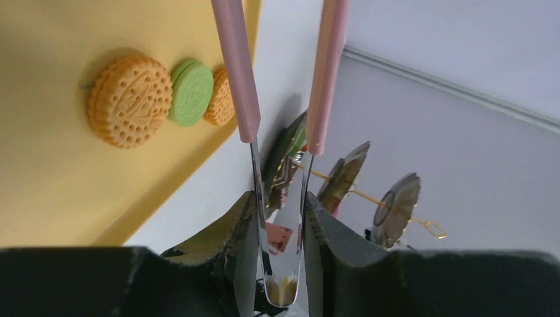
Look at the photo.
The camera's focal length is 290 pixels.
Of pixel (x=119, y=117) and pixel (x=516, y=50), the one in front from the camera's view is pixel (x=119, y=117).
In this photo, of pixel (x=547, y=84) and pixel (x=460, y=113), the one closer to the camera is pixel (x=547, y=84).
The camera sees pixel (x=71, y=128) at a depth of 0.129 metres.
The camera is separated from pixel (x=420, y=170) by 0.938 metres.
